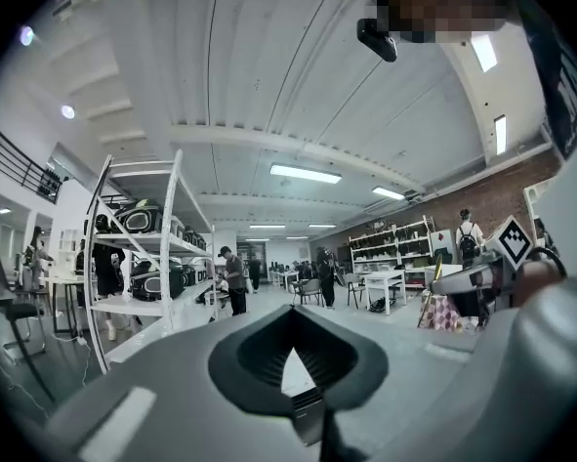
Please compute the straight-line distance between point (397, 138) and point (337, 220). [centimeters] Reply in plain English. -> From point (397, 138) to point (337, 220) it is 360.6 centimeters.
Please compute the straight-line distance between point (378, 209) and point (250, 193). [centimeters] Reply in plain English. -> From point (378, 209) to point (250, 193) it is 401.0 centimeters.
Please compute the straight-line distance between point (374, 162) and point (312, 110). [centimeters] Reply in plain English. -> From point (374, 162) to point (312, 110) it is 166.5 centimeters.
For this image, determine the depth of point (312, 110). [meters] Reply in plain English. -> Seen from the camera, point (312, 110) lies at a depth of 1.426 meters.
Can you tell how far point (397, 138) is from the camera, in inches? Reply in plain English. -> Point (397, 138) lies at roughly 69.1 inches from the camera.
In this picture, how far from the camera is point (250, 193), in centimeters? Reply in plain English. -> The estimated depth of point (250, 193) from the camera is 342.4 centimeters.
